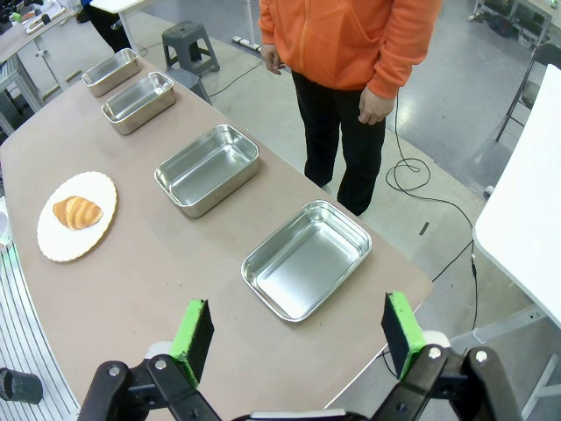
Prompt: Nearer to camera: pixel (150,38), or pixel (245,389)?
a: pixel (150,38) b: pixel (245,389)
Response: b

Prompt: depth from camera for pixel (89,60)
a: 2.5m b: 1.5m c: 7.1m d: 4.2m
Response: a

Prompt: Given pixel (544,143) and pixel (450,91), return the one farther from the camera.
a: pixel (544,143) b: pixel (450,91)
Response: b

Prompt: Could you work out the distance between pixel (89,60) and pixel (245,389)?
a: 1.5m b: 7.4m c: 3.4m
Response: c

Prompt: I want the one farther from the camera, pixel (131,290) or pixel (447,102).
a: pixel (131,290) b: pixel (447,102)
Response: b

